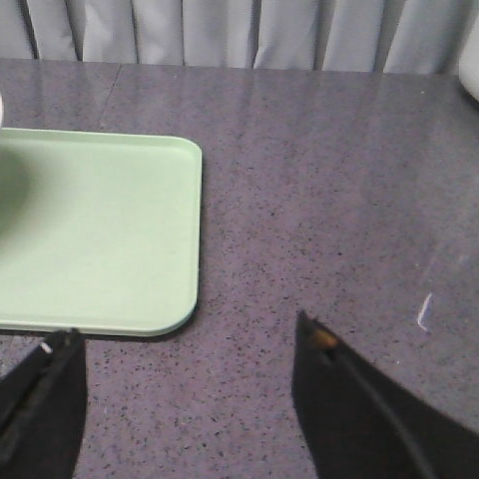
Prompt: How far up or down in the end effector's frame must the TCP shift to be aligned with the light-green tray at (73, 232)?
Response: Shift 7.6 cm down.

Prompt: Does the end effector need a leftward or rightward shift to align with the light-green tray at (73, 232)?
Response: I'd say left.

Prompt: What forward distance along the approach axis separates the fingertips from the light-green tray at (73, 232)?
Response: Close to 28.4 cm.

